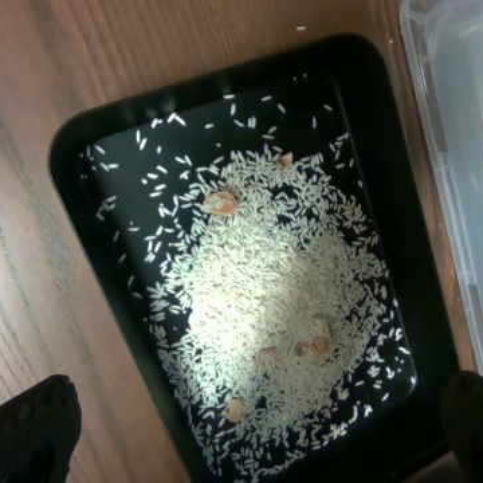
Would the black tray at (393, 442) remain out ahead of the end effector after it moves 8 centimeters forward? Yes
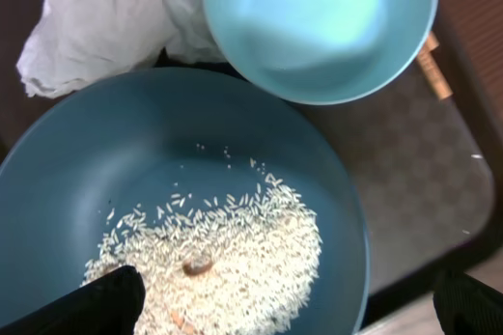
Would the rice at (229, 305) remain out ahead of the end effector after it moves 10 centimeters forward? No
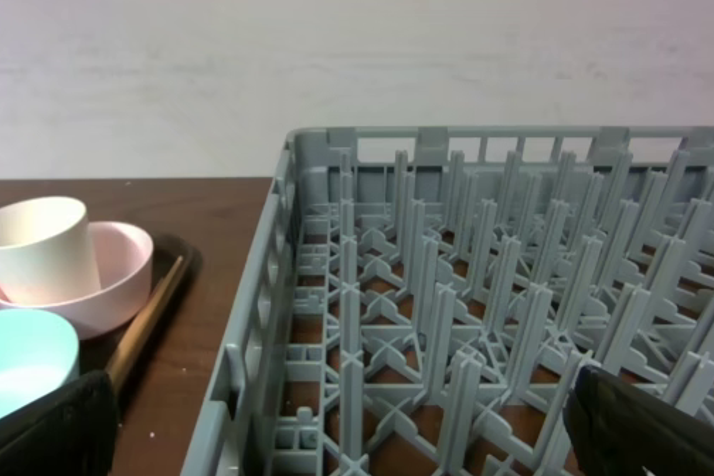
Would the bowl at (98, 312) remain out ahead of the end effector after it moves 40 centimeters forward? No
